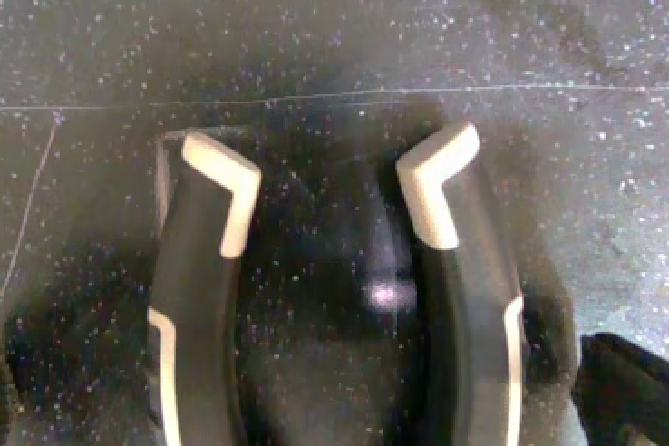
which way should the gripper go, right or left, to give the pliers at (189,283) more room? Answer: right
To bring the thin scratch at (561,86) to the pliers at (189,283), is the motion to the right or to the left in the image? Answer: left
In the image, which vertical direction moves the gripper toward the pliers at (189,283)? Answer: up
For moving the pliers at (189,283) to the thin scratch at (561,86), state the direction in the image: up or down. Answer: up
